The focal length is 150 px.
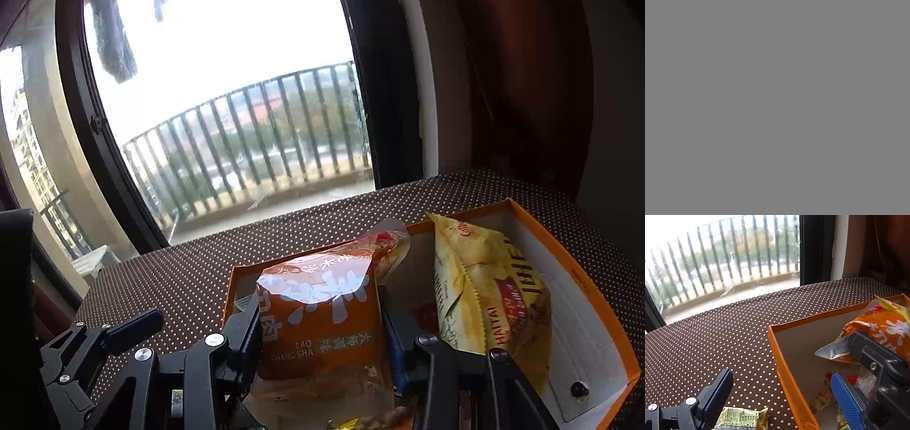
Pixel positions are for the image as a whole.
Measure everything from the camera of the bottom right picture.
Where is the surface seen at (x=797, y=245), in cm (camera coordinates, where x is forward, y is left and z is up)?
(55.5, -8.0, 31.8)

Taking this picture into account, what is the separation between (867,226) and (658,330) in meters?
0.840

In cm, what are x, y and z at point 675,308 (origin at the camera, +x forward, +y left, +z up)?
(52.9, 43.2, 6.5)

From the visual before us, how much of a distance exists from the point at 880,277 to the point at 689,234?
753mm

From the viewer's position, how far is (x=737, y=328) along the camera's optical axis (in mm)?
362

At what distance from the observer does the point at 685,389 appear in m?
0.242

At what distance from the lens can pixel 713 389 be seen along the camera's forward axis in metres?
0.078

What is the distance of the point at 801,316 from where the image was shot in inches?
14.71

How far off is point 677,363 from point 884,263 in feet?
2.490

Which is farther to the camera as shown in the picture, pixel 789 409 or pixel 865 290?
pixel 865 290

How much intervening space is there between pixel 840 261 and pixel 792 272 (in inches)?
8.49

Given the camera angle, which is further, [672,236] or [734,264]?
[734,264]

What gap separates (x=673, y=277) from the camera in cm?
44.8

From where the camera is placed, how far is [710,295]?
0.569 metres

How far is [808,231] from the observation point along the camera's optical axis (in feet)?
1.597

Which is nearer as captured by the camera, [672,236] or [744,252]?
[672,236]

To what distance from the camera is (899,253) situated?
0.368m

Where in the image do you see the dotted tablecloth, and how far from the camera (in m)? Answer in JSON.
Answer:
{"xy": [695, 347], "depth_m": 0.326}
